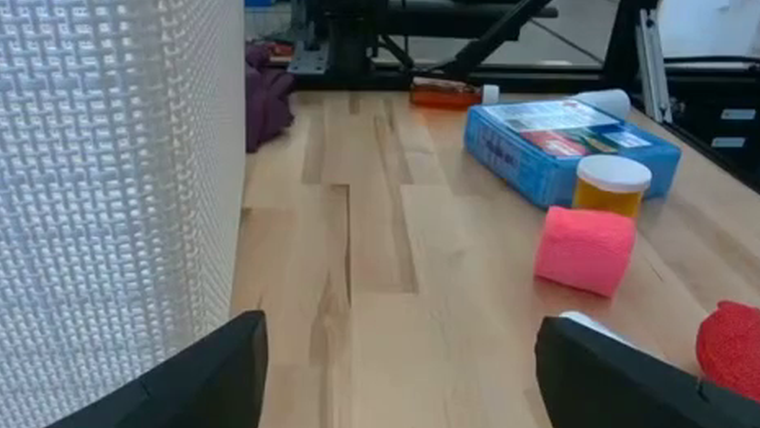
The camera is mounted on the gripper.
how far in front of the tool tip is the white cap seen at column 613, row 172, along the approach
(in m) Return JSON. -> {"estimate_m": 0.279}
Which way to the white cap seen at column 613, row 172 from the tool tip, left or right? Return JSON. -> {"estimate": "right"}
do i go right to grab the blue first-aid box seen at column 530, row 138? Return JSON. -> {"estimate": true}
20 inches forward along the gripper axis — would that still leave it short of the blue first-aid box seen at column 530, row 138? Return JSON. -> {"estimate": false}
